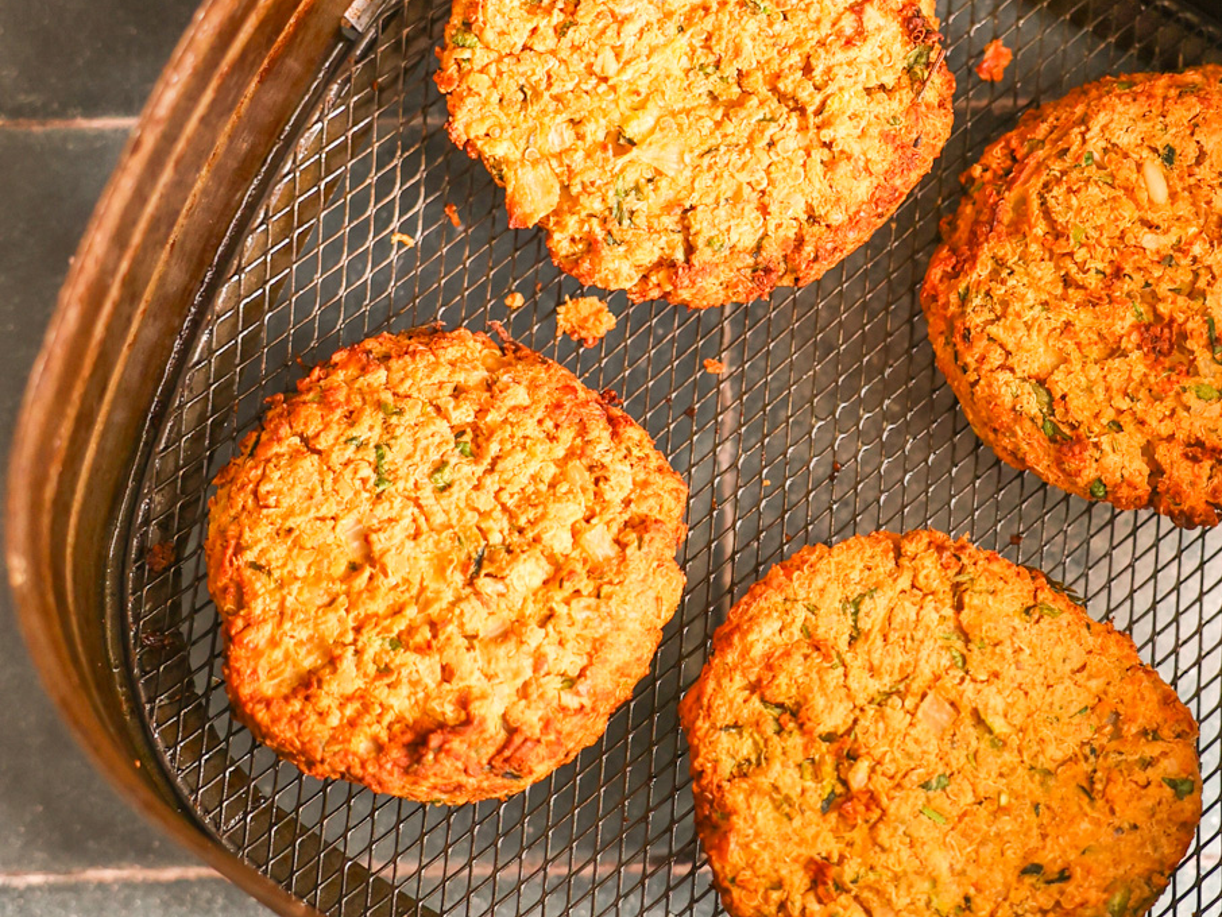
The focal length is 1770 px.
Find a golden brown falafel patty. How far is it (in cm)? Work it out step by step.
Pixel: (935, 776)
Endpoints: (712, 654), (1157, 893)
Size in the image = √((1157 - 712)² + (893 - 654)²) = 505 px
Physical size ≈ 7.5 cm
Distance = focal length · physical size / size in the image = 1770 · 7.5 / 505 = 26.3 cm
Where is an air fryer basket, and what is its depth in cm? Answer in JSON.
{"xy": [785, 484], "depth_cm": 28.9}
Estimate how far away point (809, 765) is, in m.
0.262
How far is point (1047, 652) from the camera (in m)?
0.265
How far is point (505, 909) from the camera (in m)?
0.284
